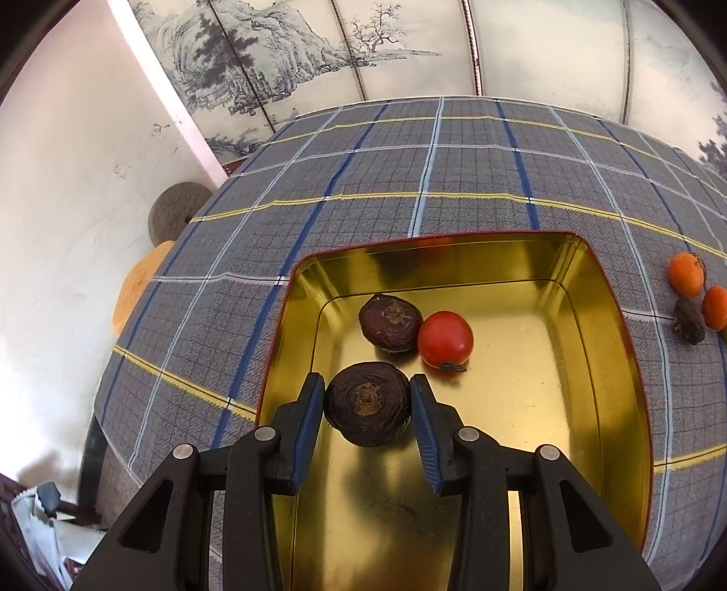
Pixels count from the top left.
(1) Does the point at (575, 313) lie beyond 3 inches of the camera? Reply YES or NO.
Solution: YES
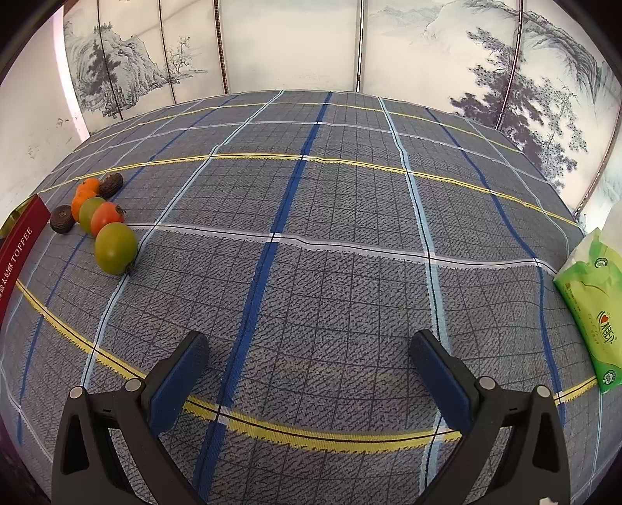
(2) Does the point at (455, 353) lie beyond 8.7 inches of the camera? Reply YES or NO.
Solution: NO
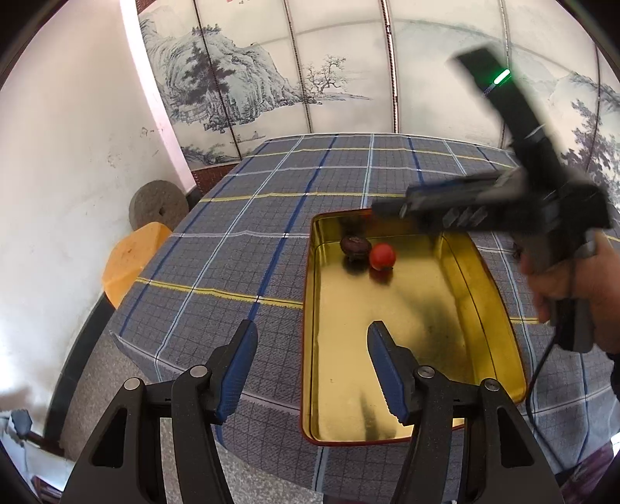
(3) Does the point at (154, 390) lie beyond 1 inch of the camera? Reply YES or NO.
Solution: YES
